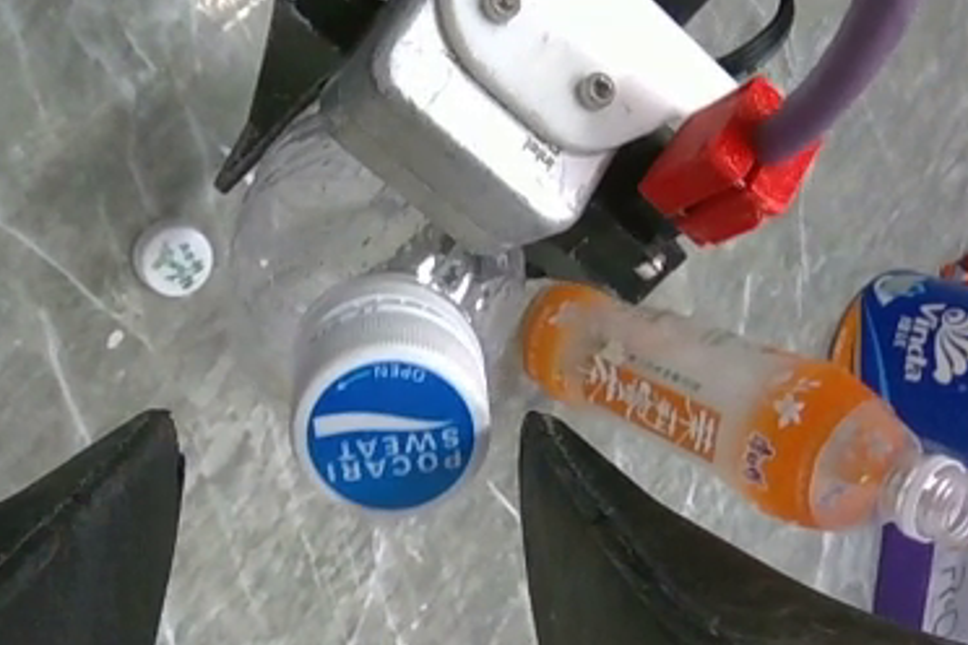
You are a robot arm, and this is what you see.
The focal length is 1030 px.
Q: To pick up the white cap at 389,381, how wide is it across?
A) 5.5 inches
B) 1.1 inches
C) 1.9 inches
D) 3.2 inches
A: B
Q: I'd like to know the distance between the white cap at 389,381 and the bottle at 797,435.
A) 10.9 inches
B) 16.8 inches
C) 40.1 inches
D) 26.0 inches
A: A
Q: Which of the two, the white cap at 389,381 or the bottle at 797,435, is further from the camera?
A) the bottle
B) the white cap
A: A
